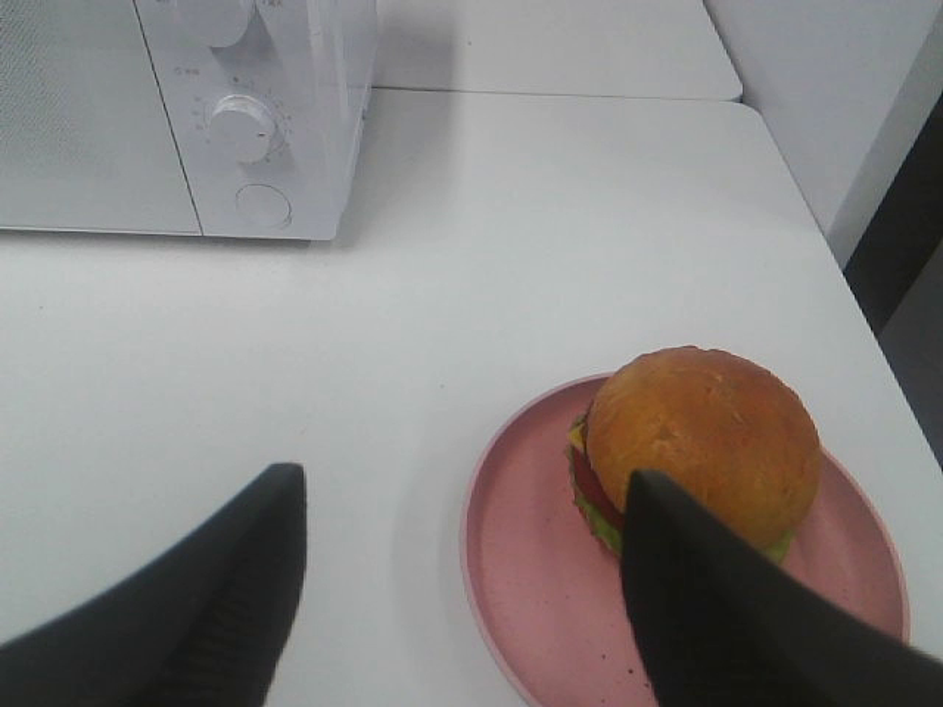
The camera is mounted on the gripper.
Prompt: Before the grasp: does the round button at <263, 205> fit within a 5.7 centimeters grip aperture?
Response: yes

Prompt: Which is closer to where the photo was taken from, the round button at <263, 205> or the burger?
Response: the burger

